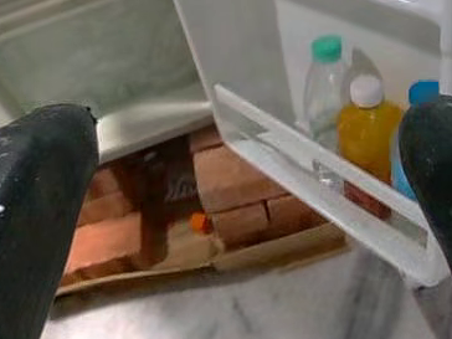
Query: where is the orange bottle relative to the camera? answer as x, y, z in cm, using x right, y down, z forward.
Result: (13.5, 2.5, 47.9)
